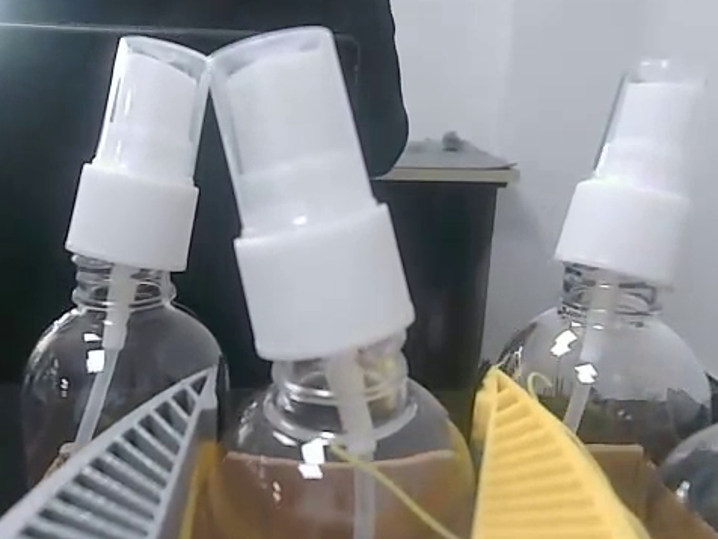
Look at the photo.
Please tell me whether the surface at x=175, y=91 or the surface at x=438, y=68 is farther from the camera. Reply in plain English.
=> The surface at x=438, y=68 is further.
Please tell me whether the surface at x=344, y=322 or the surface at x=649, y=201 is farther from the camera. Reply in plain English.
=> The surface at x=649, y=201 is further.
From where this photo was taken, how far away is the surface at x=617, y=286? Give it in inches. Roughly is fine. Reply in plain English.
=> 6 inches from the camera.
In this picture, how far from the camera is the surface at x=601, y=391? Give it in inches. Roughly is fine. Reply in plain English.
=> Estimated at 6 inches.
